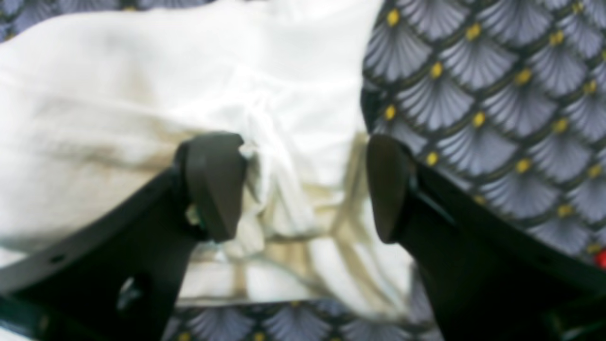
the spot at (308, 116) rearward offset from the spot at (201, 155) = 2.7 cm
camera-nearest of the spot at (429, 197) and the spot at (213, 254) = the spot at (429, 197)
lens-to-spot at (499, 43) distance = 11.4 cm
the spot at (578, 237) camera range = 12.1 cm
